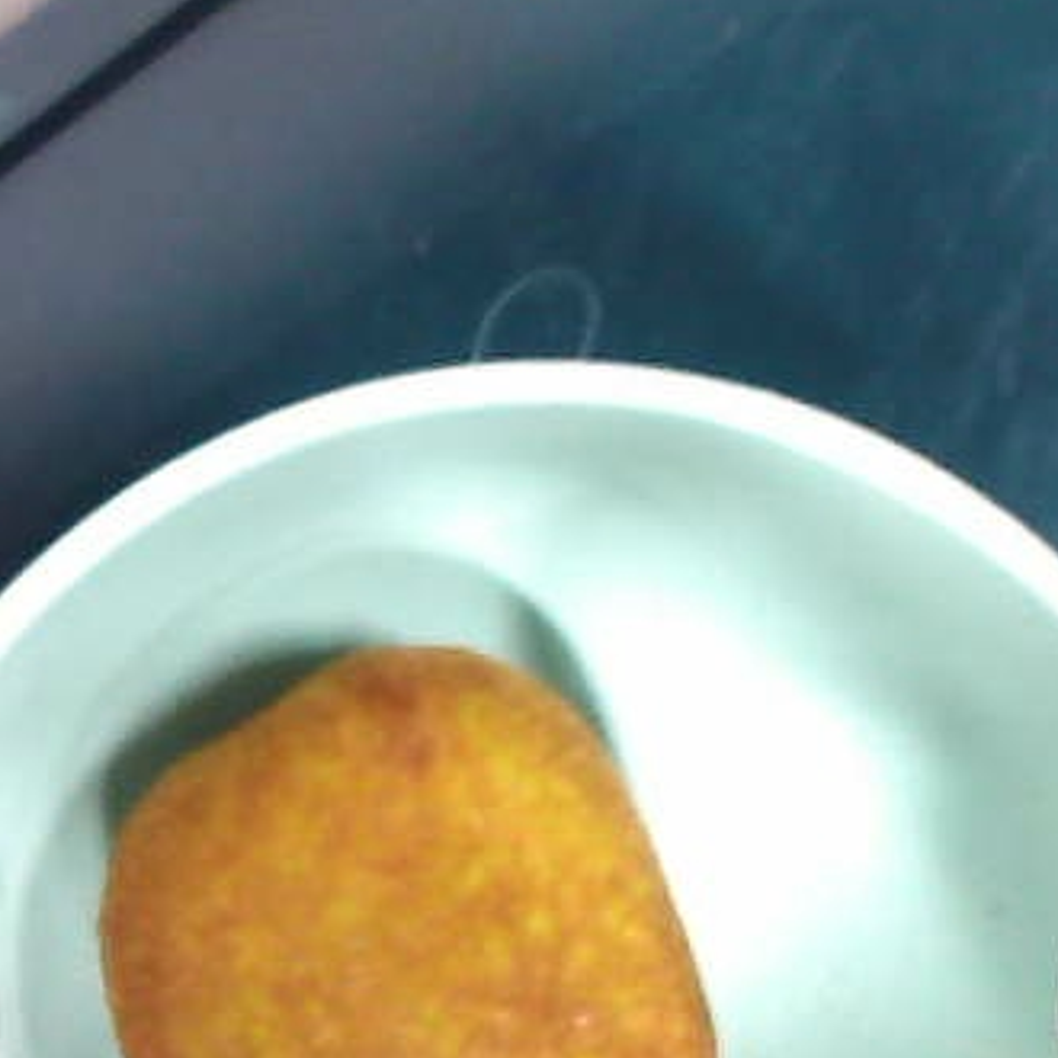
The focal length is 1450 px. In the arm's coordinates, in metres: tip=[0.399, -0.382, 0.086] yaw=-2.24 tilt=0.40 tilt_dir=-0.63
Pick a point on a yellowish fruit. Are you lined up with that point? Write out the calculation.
Yellowish fruit: at (418, 1024)
Spot straight below the gripper: (546, 960)
Offset right in the picture ≈ -0.011 m
Offset up in the picture ≈ -0.005 m
Picture right, in the arm's axes = (cos(yaw), sin(yaw)) = (cos(-2.24), sin(-2.24)) = (-0.620, -0.784)
Picture up, in the arm's axes = (-sin(yaw), cos(yaw)) = (0.784, -0.620)
Move = offset right * picture right + offset up * picture up = -0.011 * (-0.620, -0.784) + (-0.005) * (0.784, -0.620) = (0.003, 0.012) m
Goal = tip + move = (0.399, -0.382) + (0.003, 0.012) = (0.402, -0.370) m
Distance to move = sqrt(0.003^2 + 0.012^2) = 0.012 m
Lined up (within 0.02 m)? 0.012 < 0.02, so yes
